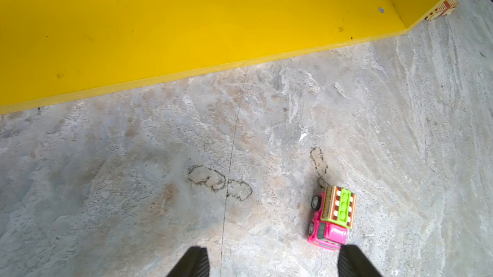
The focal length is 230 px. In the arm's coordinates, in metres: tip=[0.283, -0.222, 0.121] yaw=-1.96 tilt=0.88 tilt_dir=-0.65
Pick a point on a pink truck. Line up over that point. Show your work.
Pink truck: at (332, 219)
Where the gripper would land: (233, 239)
Error right in the picture ≈ 0.077 m
Error up in the picture ≈ 0.014 m
Picture right, in the arm's axes = (cos(yaw), sin(yaw)) = (cos(-1.96), sin(-1.96)) = (-0.379, -0.925)
Picture up, in the arm's axes = (-sin(yaw), cos(yaw)) = (0.925, -0.379)
Move = error right × picture right + error up × picture up = 0.077 × (-0.379, -0.925) + 0.014 × (0.925, -0.379) = (-0.016, -0.077) m
New position = tip + move = (0.283, -0.222) + (-0.016, -0.077) = (0.267, -0.299) m
Length of the move = √((-0.016)² + (-0.077)²) = 0.079 m
Lined up before moving (within 0.02 m)? 0.079 ≥ 0.02, so no
